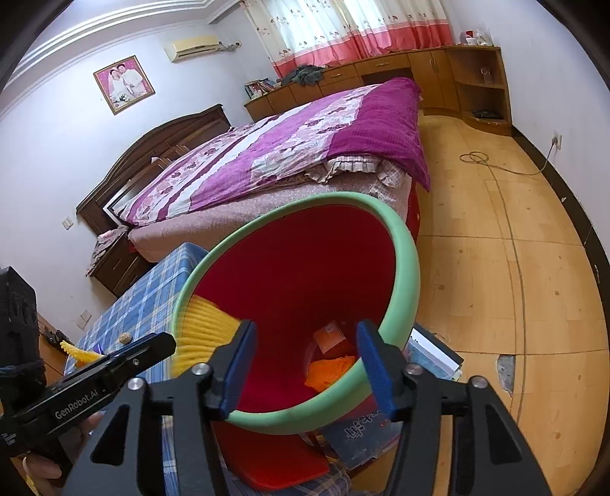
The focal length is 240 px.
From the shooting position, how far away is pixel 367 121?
1.785 feet

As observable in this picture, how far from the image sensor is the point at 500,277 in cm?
62.6

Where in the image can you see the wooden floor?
(514,267)

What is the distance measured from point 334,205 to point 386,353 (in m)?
0.19

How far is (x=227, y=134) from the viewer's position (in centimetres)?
216.6

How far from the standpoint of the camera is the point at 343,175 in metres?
0.51

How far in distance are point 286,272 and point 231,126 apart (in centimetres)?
310.4

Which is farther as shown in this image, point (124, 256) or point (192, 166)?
point (192, 166)

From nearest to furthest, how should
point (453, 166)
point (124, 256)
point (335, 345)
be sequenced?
point (335, 345) < point (453, 166) < point (124, 256)

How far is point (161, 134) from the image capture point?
178.9cm

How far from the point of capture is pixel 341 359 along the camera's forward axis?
337 mm

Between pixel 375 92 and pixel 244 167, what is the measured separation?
824mm

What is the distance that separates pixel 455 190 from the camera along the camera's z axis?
39.86 inches

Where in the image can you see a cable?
(492,163)

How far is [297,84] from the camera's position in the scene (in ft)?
7.50

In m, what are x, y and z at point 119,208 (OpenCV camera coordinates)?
(-1.606, -0.487, 1.496)

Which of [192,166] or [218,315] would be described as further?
[192,166]

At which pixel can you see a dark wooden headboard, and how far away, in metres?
(160, 140), 1.801 metres

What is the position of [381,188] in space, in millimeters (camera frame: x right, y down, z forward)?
(164, -167, 475)

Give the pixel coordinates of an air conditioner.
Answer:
(194,47)

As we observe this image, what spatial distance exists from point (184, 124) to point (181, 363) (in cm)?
274.6
